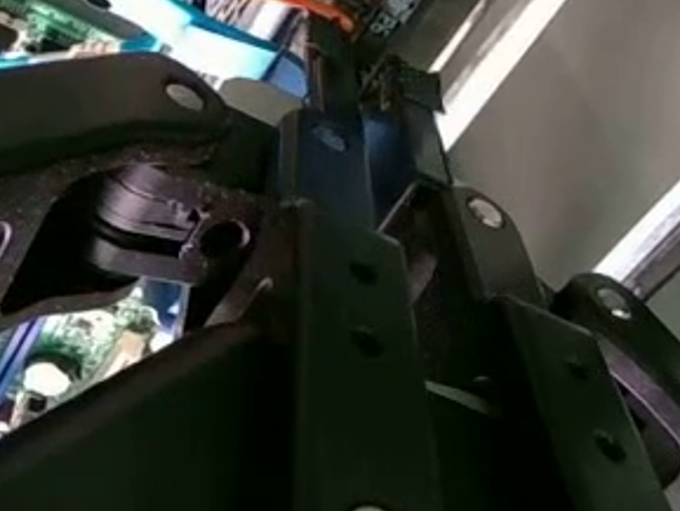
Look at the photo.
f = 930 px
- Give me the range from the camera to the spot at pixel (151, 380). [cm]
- 8.0 cm, roughly.
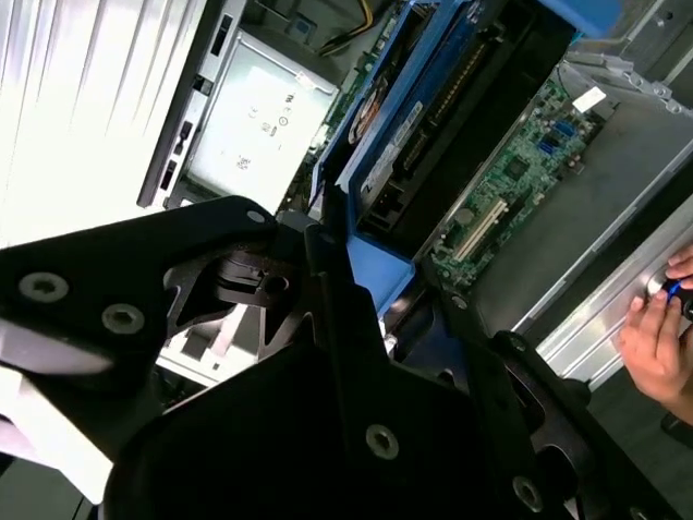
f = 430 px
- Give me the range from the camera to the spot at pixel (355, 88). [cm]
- 43.7 cm, roughly.
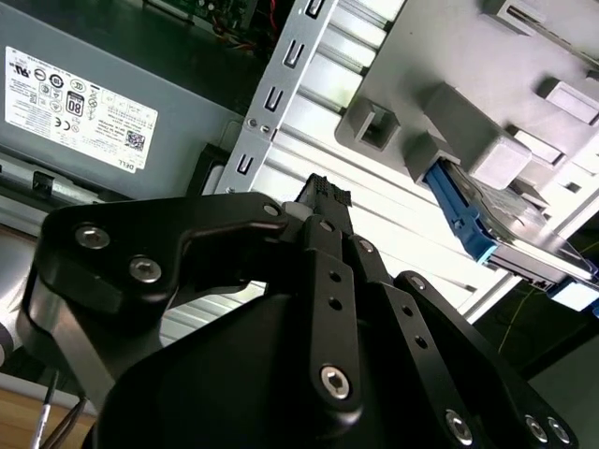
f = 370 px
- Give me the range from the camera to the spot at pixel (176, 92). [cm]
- 19.0 cm, roughly.
